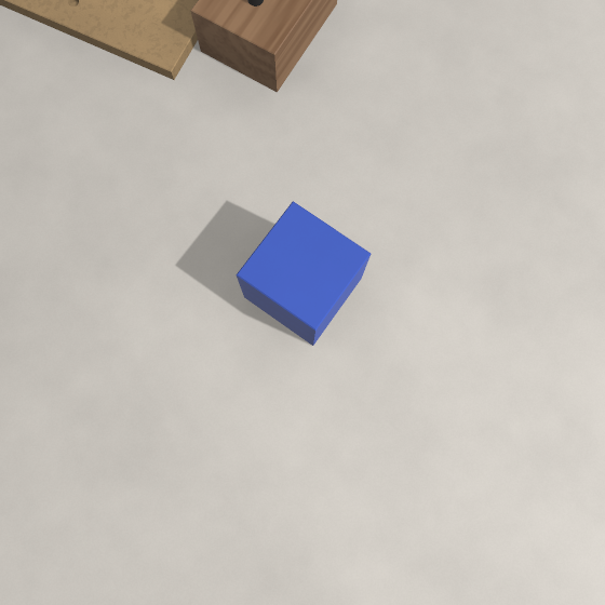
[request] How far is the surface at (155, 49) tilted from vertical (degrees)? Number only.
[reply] 90
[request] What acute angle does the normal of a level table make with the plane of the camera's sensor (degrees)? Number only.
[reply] 77
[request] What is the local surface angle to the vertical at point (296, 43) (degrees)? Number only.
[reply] 0
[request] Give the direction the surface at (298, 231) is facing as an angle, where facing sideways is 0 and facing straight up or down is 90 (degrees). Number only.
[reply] 90
